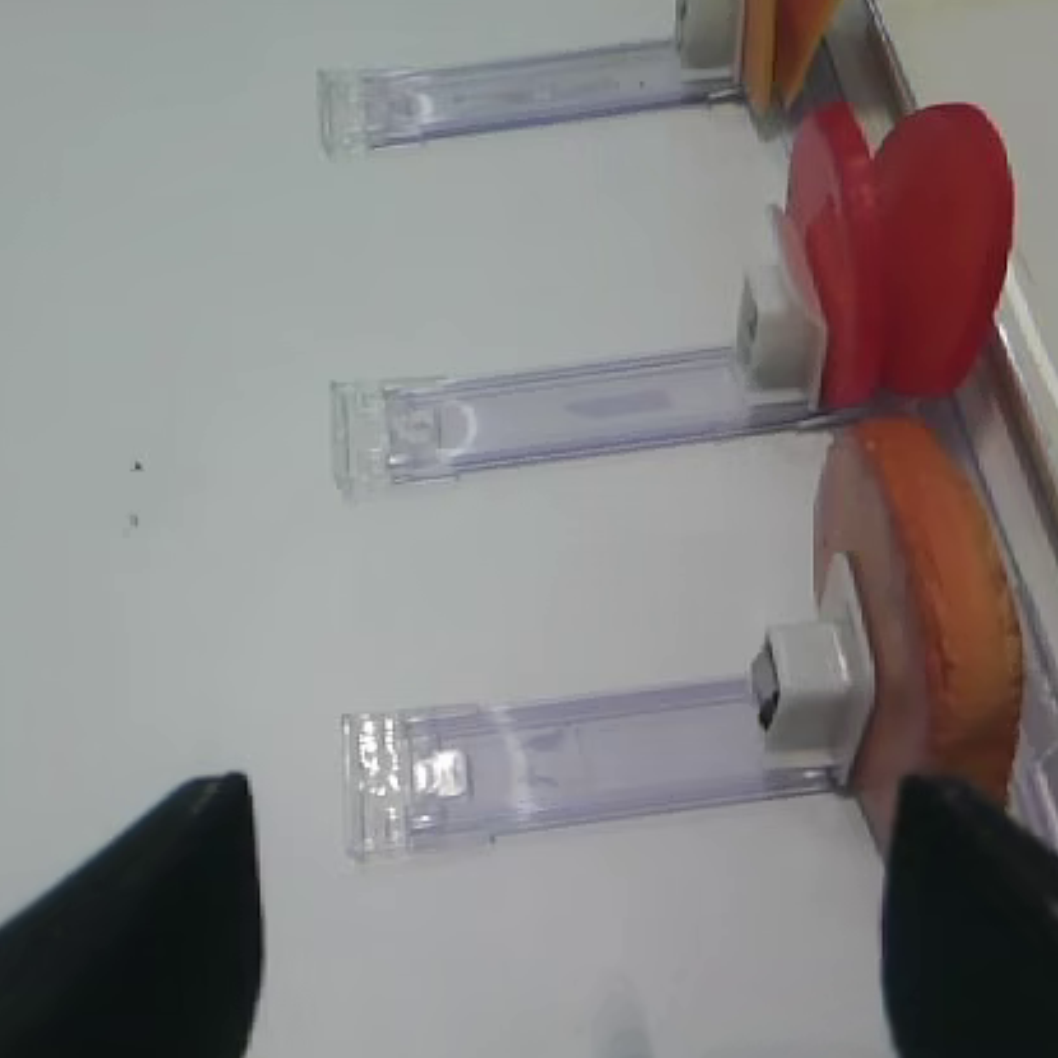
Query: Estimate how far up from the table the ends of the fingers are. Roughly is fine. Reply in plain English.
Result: I'd estimate 19 cm.
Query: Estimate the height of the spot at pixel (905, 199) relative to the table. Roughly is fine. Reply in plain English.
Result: Its height is 6 cm.
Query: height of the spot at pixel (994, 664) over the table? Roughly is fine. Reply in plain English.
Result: Its height is 9 cm.
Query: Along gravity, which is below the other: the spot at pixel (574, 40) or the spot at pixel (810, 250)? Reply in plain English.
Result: It's the spot at pixel (574, 40).
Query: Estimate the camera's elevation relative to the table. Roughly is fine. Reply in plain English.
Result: It's 31 cm up.
